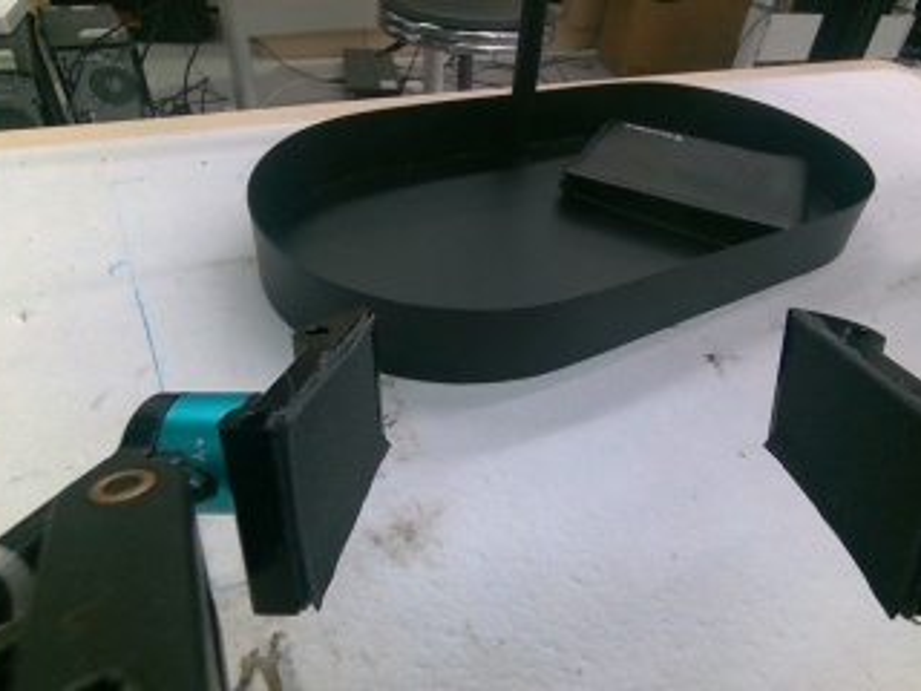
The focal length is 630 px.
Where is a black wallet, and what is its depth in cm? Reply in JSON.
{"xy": [720, 194], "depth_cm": 30.3}
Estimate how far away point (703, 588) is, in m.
0.16
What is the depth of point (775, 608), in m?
0.16
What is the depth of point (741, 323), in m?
0.25
